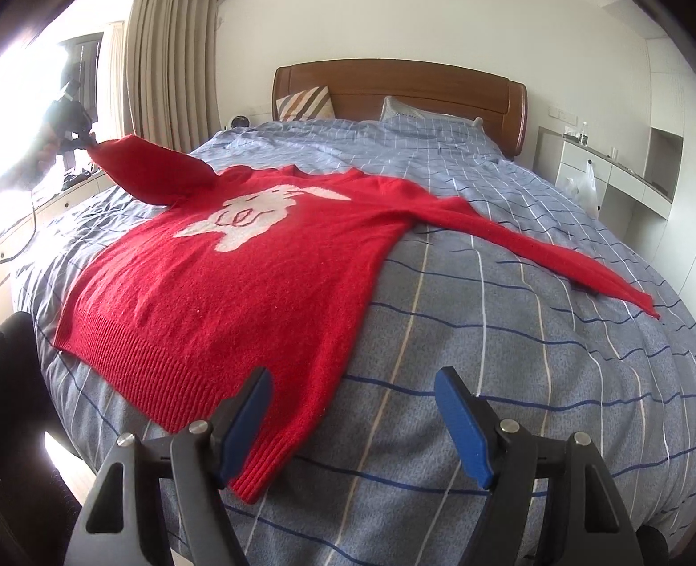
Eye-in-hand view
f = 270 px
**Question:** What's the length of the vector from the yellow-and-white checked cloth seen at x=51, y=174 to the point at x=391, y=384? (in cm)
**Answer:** can't see any yellow-and-white checked cloth

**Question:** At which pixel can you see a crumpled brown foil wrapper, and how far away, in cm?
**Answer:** no crumpled brown foil wrapper visible

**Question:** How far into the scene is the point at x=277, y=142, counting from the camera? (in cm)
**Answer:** 100.0

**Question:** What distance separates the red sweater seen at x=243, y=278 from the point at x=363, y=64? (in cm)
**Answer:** 195.3

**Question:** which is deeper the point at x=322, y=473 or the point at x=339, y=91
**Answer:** point at x=339, y=91

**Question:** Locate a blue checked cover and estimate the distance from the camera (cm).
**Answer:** x=505, y=350, 14.2 cm

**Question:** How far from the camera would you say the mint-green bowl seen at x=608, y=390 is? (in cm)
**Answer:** no mint-green bowl in this image

